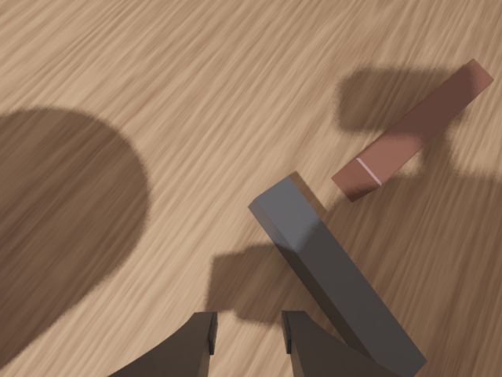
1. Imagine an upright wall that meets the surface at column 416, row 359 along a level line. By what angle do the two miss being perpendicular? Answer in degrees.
0 deg.
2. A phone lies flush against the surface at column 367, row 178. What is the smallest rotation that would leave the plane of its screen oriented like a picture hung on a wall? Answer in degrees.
1 deg.
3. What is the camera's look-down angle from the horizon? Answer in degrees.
67 deg.
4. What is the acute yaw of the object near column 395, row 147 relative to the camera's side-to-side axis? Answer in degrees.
41 deg.
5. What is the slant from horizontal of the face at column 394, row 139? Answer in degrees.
0 deg.
